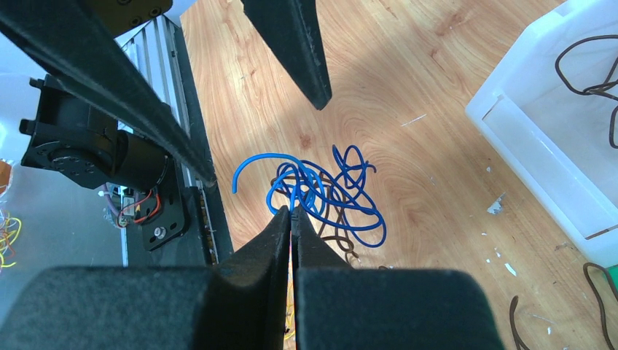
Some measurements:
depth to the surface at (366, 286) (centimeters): 3.3
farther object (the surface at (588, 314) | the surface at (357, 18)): surface at (357, 18)
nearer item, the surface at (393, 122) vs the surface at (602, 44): surface at (602, 44)
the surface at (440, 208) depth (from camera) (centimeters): 23.7
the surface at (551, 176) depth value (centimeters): 17.7
